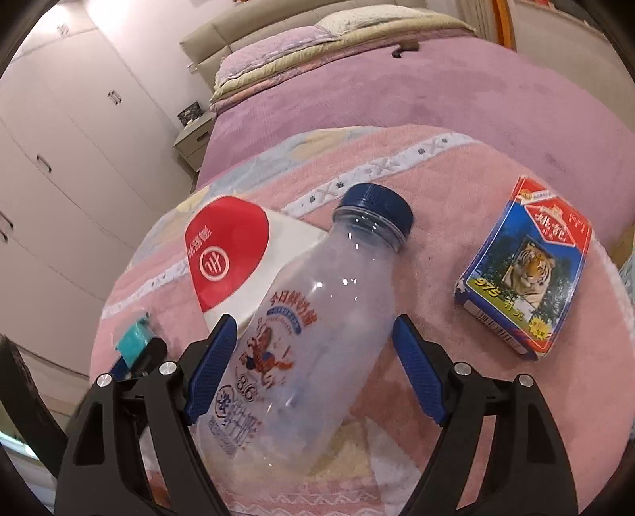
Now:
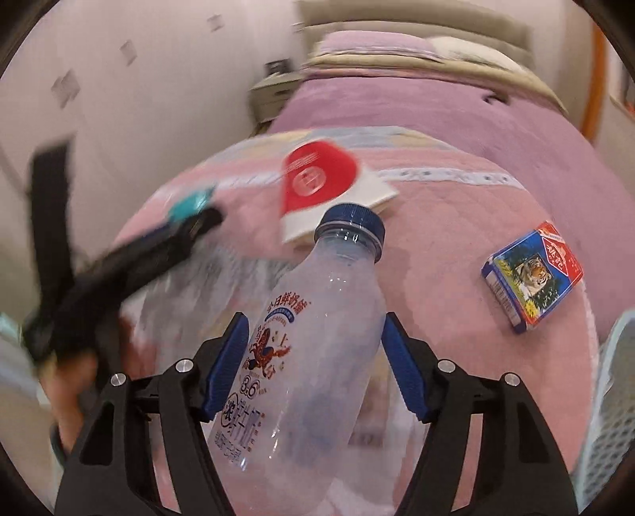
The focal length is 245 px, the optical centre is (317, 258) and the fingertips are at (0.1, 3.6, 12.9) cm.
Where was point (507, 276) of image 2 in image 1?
[493, 300]
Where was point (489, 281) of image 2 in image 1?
[469, 310]
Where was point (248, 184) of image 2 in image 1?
[164, 280]
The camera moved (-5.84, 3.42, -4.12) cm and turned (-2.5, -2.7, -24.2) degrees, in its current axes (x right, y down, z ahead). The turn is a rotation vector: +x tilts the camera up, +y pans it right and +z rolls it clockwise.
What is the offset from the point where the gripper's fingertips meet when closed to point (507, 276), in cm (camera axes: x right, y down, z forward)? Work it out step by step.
In image 1: (493, 300)
Lens distortion: too large to triangulate
Depth by eye ~ 12.8 cm
Right of the camera ~ 12.8 cm
Down from the camera ~ 1.2 cm
From the fingertips = (right, down, depth) - fingertips = (12.8, 1.2, 12.8) - (0.1, 3.6, 12.9) = (12.7, -2.4, -0.1) cm
Between the fingers? no
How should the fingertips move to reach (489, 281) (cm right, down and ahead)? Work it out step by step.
In image 1: (469, 310)
Lens distortion: too large to triangulate
Depth by eye ~ 14.1 cm
Right of the camera ~ 12.1 cm
Down from the camera ~ 1.6 cm
From the fingertips = (right, down, depth) - fingertips = (12.1, 1.6, 14.1) - (0.1, 3.6, 12.9) = (12.0, -2.0, 1.2) cm
Between the fingers? no
